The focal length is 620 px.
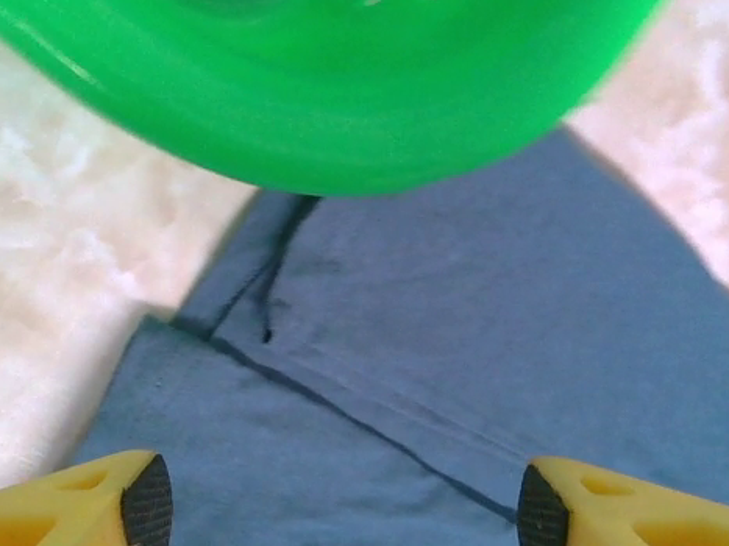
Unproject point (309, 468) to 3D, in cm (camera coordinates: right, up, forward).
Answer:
(-1.9, -6.6, 20.9)

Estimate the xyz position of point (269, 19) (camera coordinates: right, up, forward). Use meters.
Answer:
(-0.025, 0.067, 0.161)

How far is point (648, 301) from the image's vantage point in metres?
0.265

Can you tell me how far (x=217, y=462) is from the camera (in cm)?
19.4

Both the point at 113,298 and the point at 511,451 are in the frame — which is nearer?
the point at 113,298

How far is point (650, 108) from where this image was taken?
24.6 cm

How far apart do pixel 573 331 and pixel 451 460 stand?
71mm

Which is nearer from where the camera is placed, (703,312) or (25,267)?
(25,267)

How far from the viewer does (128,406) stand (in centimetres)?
17.8

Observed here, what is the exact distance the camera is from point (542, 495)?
87mm

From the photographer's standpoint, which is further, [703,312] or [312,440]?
[703,312]

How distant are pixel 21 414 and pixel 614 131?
8.92 inches

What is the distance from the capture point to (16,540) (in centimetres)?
7.1

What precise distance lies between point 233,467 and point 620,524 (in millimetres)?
148

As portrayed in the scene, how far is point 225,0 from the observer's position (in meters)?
0.158

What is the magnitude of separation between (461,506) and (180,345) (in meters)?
0.129

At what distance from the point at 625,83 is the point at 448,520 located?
18.2 centimetres

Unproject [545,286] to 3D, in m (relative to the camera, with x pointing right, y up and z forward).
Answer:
(0.069, -0.005, 0.239)

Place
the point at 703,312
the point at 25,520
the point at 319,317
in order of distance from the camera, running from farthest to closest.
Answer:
the point at 703,312, the point at 319,317, the point at 25,520

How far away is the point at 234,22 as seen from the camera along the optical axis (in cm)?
15.8

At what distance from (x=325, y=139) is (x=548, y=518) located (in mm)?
62

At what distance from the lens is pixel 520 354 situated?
24.0cm

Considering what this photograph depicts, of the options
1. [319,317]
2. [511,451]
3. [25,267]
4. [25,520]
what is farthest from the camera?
[511,451]
